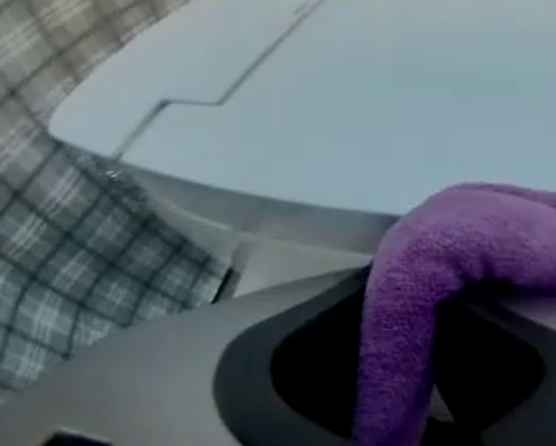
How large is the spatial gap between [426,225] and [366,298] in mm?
30

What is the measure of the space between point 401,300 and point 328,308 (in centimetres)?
2.2

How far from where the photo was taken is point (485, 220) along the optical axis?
0.073 meters

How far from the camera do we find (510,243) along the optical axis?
69 mm

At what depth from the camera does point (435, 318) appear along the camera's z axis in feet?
0.274

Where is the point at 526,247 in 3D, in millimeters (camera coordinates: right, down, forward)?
(70, 12, 67)

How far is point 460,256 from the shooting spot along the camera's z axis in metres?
0.077

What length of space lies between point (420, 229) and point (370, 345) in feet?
0.136

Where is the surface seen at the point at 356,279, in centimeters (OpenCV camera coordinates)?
(2.5, 2.0, 9.8)

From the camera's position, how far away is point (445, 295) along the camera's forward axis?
0.081 meters

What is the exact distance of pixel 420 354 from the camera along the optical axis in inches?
3.43

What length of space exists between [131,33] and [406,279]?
0.469 metres

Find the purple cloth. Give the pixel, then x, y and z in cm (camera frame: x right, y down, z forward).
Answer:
(489, 250), at (6.0, 1.2, 7.2)

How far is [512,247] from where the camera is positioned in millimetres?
69

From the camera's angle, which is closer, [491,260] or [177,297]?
[491,260]

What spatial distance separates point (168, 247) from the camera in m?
0.447

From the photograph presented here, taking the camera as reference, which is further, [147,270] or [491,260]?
[147,270]

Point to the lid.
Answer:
(451, 91)
